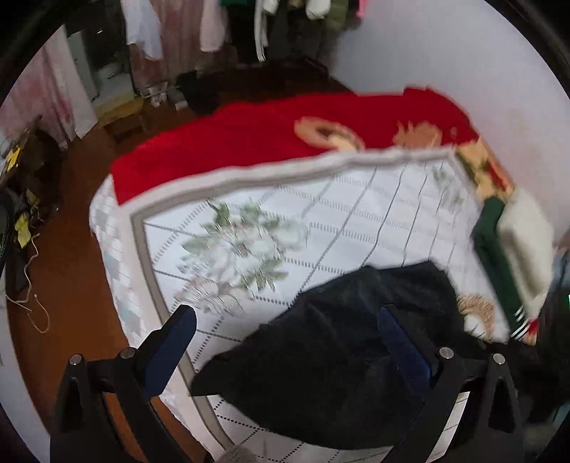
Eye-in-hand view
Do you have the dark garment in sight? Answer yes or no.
Yes.
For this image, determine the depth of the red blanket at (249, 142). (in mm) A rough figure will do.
Around 368 mm.
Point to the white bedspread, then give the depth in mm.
(356, 221), 354 mm
